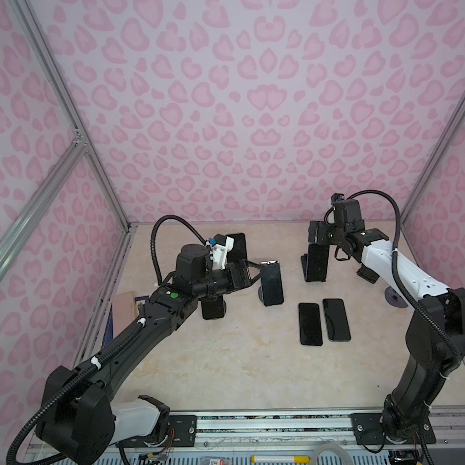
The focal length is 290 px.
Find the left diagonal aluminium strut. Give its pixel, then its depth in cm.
(81, 143), 91.3 cm
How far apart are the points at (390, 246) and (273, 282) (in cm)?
41.7
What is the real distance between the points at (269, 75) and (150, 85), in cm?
35.0
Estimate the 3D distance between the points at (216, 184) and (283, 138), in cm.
30.5
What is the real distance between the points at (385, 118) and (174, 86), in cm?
66.7
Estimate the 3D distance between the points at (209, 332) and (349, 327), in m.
0.449
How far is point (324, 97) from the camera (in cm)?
89.1
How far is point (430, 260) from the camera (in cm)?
111.2
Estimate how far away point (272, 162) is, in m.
1.053
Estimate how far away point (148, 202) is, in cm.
117.5
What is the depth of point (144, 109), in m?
0.899
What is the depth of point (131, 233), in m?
1.225
